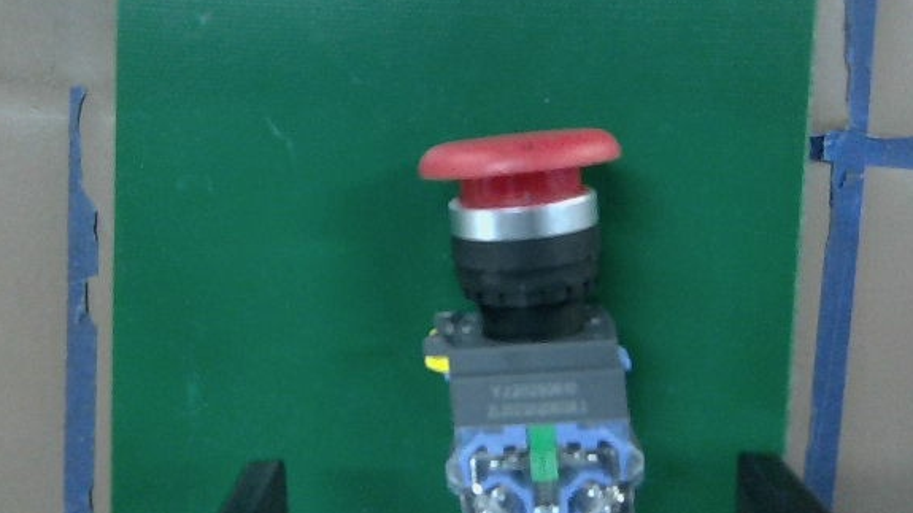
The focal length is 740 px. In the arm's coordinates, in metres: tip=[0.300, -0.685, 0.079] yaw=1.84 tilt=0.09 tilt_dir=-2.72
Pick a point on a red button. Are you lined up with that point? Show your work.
Red button: pixel (524, 167)
Spot straight below the gripper: (506, 472)
Gap right in the picture ≈ 0.004 m
Gap up in the picture ≈ 0.065 m
Picture right, in the arm's axes = (cos(yaw), sin(yaw)) = (cos(1.84), sin(1.84)) = (-0.266, 0.964)
Picture up, in the arm's axes = (-sin(yaw), cos(yaw)) = (-0.964, -0.266)
Move = gap right · picture right + gap up · picture up = 0.004 · (-0.266, 0.964) + 0.065 · (-0.964, -0.266) = (-0.064, -0.013) m
New position = tip + move = (0.300, -0.685) + (-0.064, -0.013) = (0.236, -0.698) m
Distance to move = √((-0.064)² + (-0.013)²) = 0.065 m
Lined up (within 0.02 m)? 0.065 ≥ 0.02, so no
